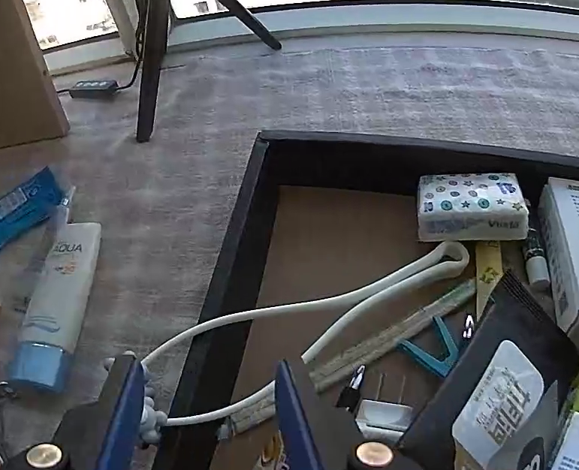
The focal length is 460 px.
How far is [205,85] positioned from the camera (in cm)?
46.5

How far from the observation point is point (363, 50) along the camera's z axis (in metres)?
0.47

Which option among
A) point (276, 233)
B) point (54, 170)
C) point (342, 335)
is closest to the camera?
point (342, 335)

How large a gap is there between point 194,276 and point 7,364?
0.16m

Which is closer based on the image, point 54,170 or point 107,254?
point 107,254

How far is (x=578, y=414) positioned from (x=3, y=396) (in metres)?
0.37

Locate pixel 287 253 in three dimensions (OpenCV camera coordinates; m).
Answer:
(-0.001, 0.013, 0.324)

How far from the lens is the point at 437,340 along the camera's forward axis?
0.890 ft

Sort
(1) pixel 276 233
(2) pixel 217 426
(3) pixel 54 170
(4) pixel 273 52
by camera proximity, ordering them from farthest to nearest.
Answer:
(4) pixel 273 52 > (3) pixel 54 170 > (1) pixel 276 233 > (2) pixel 217 426

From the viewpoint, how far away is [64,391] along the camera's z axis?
10.80 inches

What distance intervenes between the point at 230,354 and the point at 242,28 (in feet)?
1.30

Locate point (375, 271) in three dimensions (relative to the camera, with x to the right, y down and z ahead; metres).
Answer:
(0.058, 0.024, 0.308)

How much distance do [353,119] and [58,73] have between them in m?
0.39

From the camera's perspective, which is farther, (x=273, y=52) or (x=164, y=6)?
(x=273, y=52)

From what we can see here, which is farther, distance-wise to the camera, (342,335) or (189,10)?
(189,10)

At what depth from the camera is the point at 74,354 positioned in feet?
0.96

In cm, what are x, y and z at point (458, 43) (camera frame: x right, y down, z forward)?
(19.9, -21.4, 47.2)

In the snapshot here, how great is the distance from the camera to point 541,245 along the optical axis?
290mm

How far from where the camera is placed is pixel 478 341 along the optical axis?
0.720 ft

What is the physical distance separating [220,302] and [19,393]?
0.17 meters

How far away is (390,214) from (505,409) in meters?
0.17

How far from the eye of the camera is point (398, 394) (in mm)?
255

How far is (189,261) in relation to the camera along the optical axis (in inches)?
13.07
